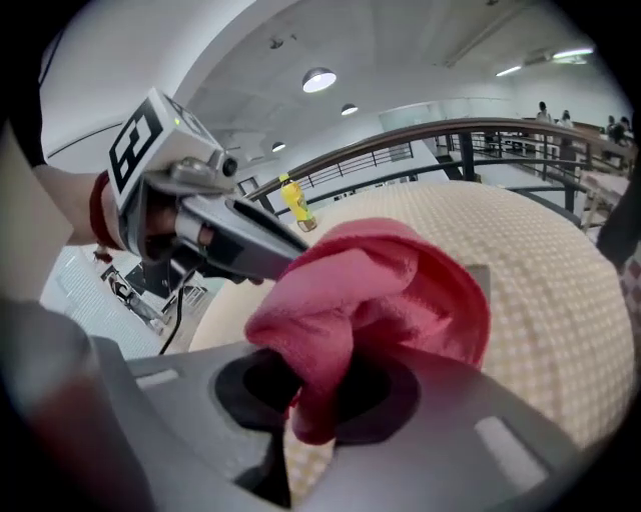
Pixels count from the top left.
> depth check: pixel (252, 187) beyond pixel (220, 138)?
Yes.
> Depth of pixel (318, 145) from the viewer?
592 centimeters.
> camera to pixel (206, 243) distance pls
9 centimeters.
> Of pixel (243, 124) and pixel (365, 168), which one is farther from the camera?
Pixel (365, 168).
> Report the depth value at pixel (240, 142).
379 centimeters.
